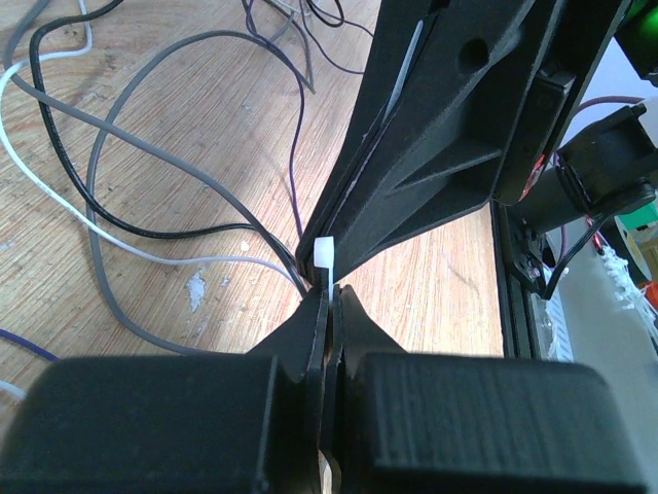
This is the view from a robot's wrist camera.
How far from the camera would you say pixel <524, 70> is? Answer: 12.0 centimetres.
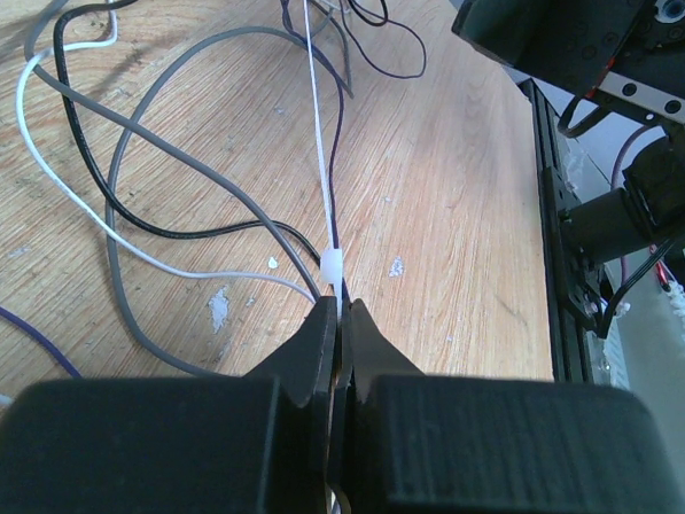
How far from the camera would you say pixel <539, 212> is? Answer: 46.2 centimetres.
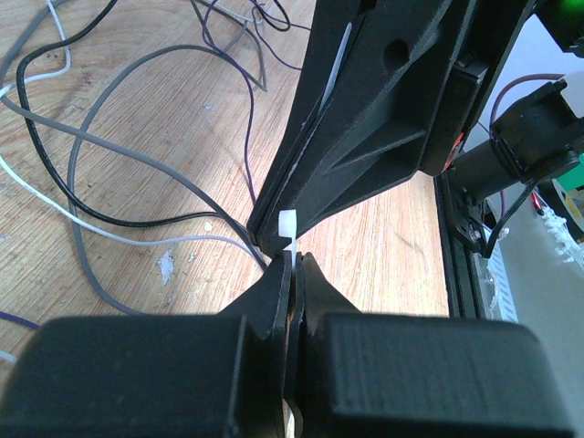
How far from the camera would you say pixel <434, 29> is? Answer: 11.2 centimetres.
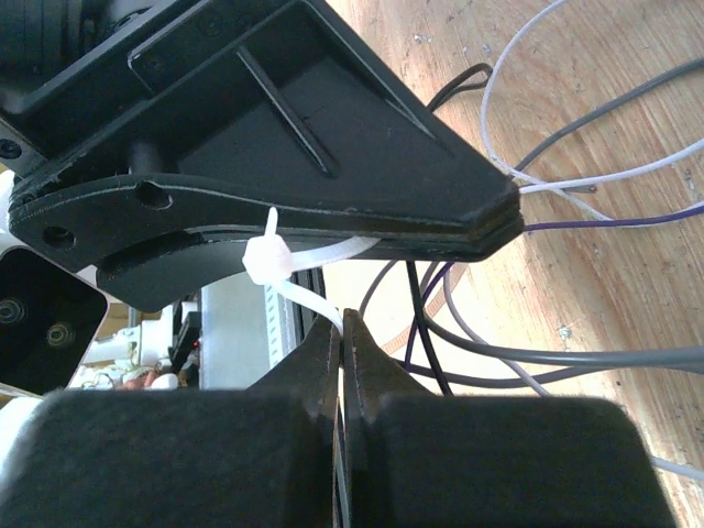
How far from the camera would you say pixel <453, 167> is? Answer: 8.2 centimetres.
